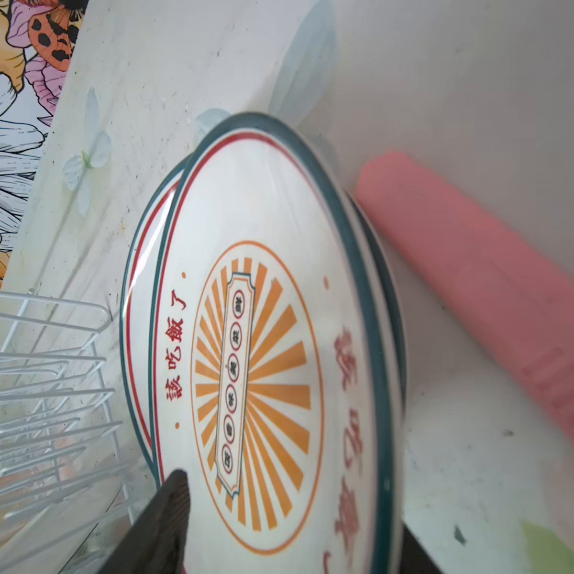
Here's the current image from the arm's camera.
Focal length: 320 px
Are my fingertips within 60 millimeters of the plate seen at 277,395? yes
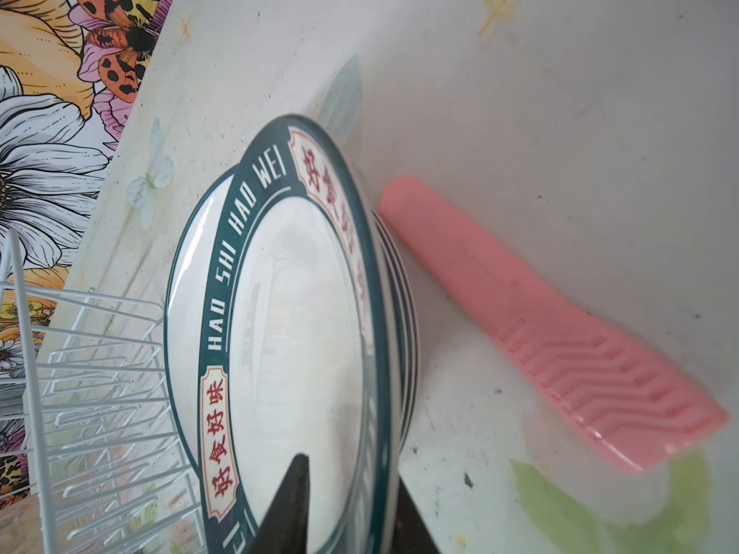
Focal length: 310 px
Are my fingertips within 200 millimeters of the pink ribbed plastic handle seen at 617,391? yes
